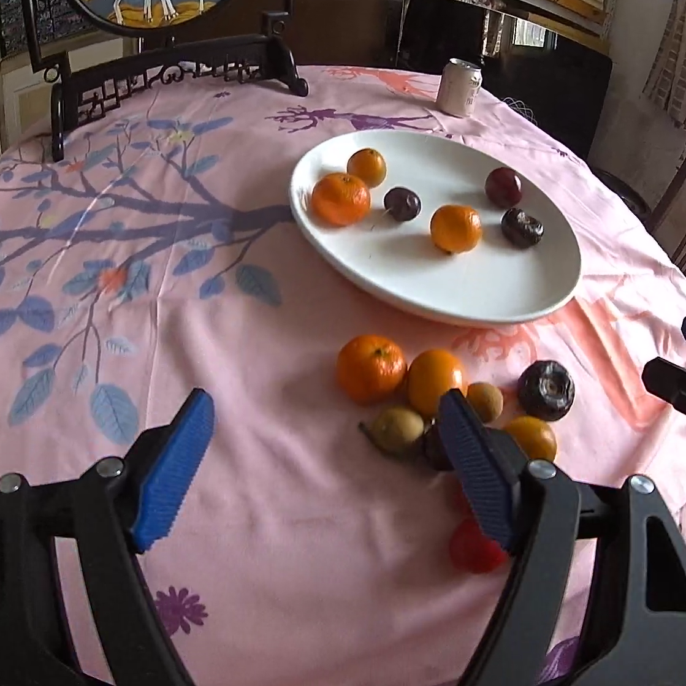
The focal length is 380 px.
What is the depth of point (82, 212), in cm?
29.9
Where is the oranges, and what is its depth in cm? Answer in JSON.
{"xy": [340, 200], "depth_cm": 27.2}
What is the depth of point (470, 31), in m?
0.975
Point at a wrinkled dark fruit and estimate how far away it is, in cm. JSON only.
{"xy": [547, 390], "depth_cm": 19.3}
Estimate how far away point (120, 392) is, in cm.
18.8
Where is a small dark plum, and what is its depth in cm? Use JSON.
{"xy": [401, 204], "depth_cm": 29.1}
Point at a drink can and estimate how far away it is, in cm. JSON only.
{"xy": [460, 87], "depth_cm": 49.6}
